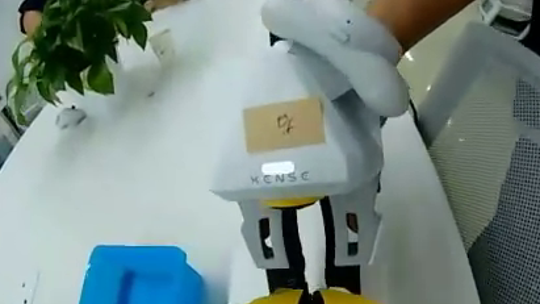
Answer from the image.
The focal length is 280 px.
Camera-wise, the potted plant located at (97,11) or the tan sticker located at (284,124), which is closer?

the tan sticker

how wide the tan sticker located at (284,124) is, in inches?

0.6in

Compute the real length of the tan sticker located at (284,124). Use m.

0.025m

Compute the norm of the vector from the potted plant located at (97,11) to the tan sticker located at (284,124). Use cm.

53.6cm

